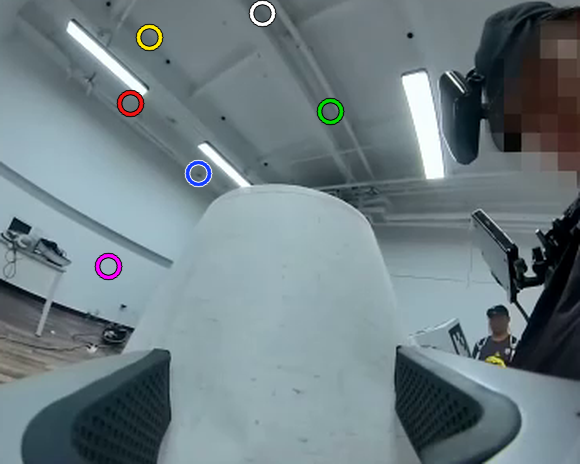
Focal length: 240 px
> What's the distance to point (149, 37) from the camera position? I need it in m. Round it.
2.2
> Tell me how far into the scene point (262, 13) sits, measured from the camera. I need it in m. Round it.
1.9
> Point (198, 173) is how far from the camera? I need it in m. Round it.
4.1
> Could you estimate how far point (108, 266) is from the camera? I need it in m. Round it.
3.3
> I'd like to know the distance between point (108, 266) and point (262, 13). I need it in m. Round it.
4.1
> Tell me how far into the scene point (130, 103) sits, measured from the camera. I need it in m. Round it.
3.0
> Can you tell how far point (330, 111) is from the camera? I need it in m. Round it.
2.8
